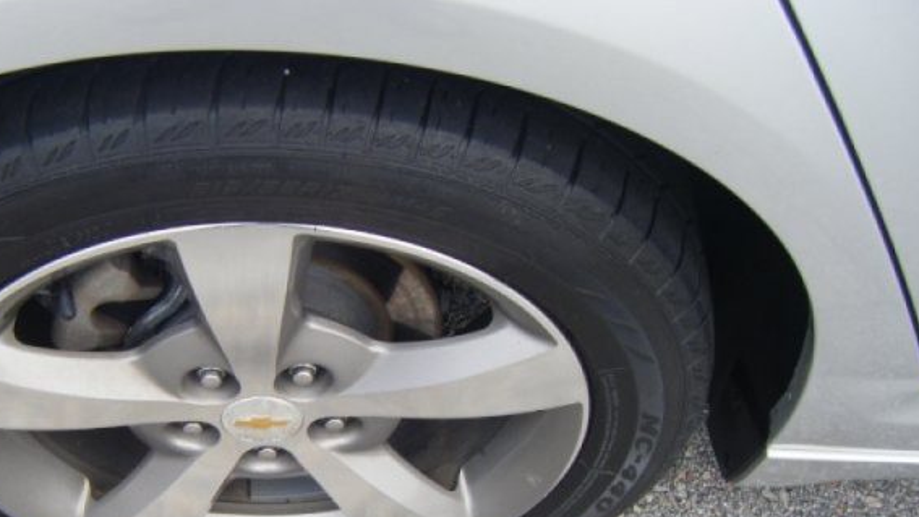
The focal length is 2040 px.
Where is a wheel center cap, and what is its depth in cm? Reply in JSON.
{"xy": [261, 420], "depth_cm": 159.0}
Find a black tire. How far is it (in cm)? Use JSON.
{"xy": [282, 172], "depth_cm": 138.2}
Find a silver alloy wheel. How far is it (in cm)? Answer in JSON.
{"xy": [263, 414], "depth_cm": 158.3}
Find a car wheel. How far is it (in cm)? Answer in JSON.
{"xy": [256, 328], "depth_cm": 149.1}
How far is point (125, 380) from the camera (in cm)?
156.2
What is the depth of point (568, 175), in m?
1.399
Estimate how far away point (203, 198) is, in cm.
139.5
